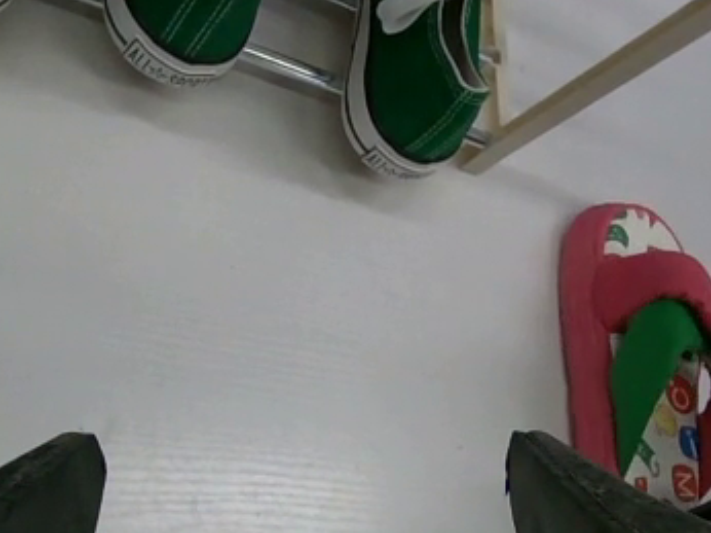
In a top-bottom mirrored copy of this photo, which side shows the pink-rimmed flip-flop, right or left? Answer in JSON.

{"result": "right"}

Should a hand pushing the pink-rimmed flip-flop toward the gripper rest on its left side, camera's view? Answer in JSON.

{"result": "no"}

